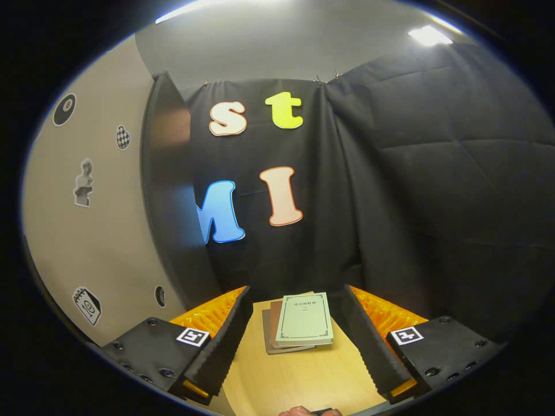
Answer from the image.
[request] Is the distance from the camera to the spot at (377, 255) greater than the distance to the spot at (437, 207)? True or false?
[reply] true
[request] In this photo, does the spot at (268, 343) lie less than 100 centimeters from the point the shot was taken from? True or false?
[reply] true
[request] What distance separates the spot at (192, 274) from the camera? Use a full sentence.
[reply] Looking through the camera, the spot at (192, 274) is about 40.4 centimeters away.
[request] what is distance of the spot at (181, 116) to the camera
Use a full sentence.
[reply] The range from the camera to the spot at (181, 116) is 44.7 centimeters.
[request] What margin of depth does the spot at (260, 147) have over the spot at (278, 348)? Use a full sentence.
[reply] The extra depth of the spot at (260, 147) over the spot at (278, 348) is 44.2 centimeters.
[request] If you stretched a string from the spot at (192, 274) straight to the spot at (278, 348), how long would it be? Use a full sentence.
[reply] A straight line from the spot at (192, 274) to the spot at (278, 348) would be 38.5 centimeters long.
